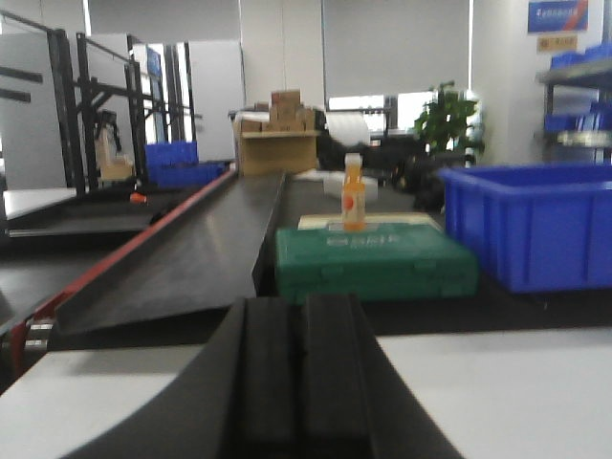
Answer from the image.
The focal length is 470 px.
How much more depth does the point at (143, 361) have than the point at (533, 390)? 12.0 centimetres farther.
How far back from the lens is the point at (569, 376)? Roughly 62.3 centimetres.
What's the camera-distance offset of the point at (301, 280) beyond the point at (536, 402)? The point at (301, 280) is farther by 21.8 centimetres.
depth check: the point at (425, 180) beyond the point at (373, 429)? Yes
